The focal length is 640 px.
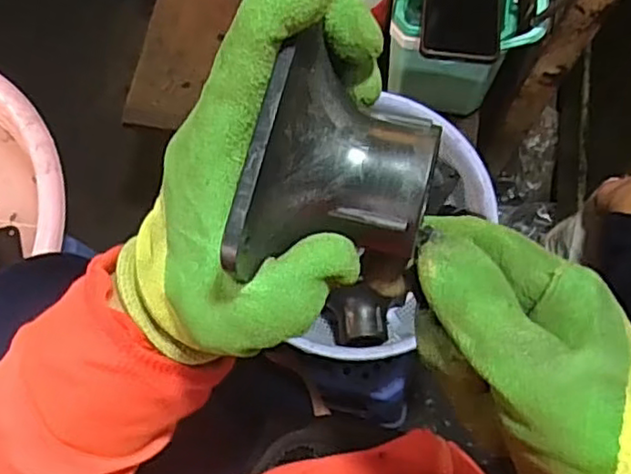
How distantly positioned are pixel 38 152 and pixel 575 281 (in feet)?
1.970

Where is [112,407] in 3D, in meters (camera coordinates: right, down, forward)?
(-0.080, 0.067, 0.252)

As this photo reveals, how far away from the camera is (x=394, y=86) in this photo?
2.487 ft

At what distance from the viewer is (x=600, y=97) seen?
3.482ft

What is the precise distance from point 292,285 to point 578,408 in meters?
0.094

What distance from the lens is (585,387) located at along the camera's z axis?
0.196 meters

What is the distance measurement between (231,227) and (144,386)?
0.348 ft

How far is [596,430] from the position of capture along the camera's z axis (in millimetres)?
197

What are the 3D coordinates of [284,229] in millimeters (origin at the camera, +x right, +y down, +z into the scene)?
(-10, -2, 200)

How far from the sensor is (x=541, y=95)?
0.728 metres

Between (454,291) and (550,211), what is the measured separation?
38.72 inches

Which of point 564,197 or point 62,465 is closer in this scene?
point 62,465

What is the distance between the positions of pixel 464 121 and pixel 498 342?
0.640 m

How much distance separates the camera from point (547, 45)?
662 mm

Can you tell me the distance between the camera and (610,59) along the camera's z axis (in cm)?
104.1

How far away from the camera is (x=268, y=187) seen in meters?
0.185

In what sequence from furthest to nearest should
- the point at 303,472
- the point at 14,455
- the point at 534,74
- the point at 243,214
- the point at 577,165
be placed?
1. the point at 577,165
2. the point at 534,74
3. the point at 303,472
4. the point at 14,455
5. the point at 243,214

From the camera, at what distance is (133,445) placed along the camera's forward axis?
0.894ft

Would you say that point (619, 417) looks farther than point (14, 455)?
No

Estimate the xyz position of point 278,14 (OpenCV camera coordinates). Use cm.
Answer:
(-1.0, -6.0, 17.4)

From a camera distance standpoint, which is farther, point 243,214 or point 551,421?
point 551,421

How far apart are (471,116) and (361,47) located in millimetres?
619

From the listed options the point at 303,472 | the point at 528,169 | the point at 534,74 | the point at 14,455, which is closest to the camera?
the point at 14,455
